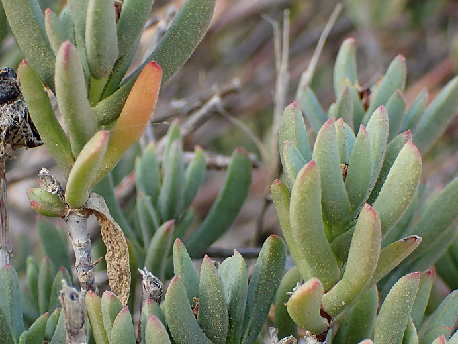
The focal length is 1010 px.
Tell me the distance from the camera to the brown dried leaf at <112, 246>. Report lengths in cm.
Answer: roughly 10.9 cm
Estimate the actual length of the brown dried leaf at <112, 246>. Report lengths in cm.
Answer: roughly 1.2 cm
